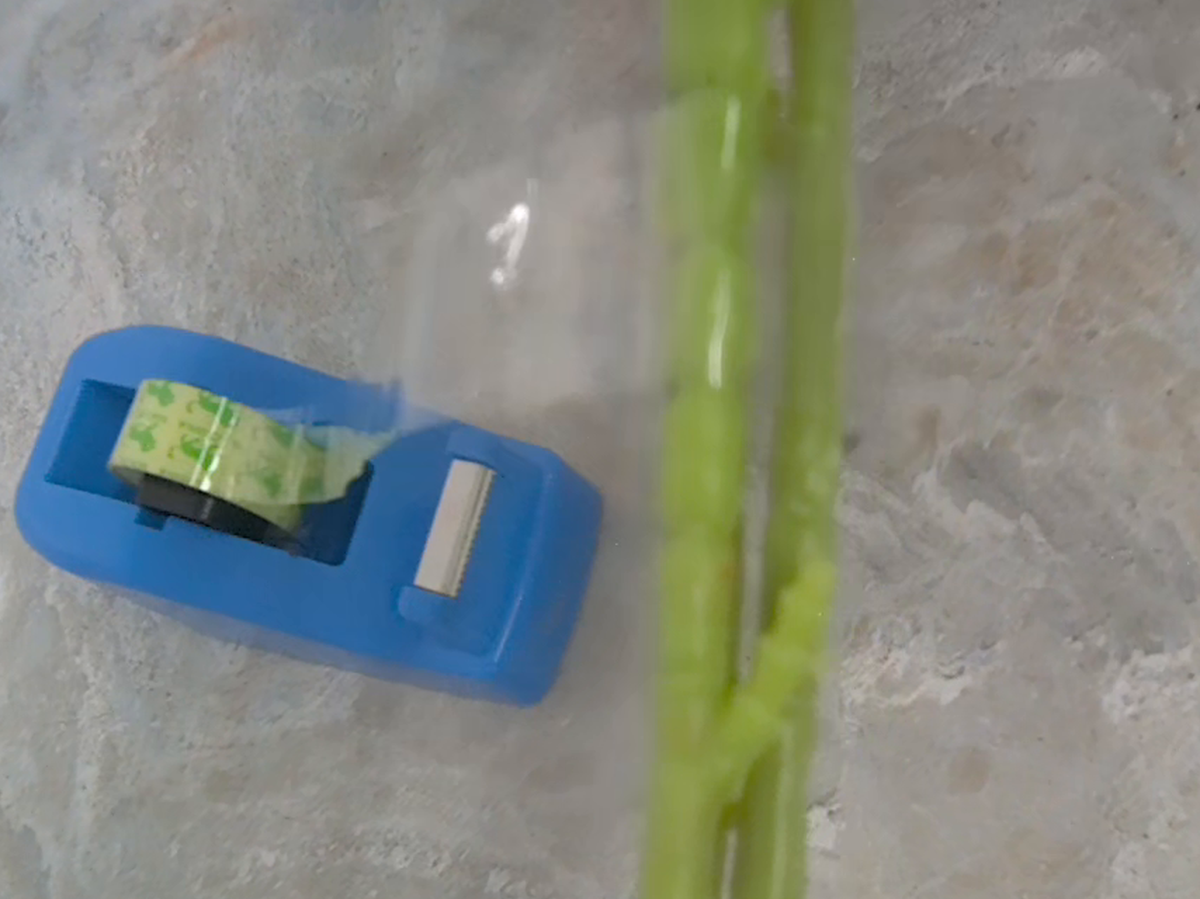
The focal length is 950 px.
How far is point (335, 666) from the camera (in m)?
0.222
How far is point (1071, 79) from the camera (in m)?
0.218
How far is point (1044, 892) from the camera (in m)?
0.180
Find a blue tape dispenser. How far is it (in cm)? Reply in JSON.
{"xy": [373, 540], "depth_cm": 19.7}
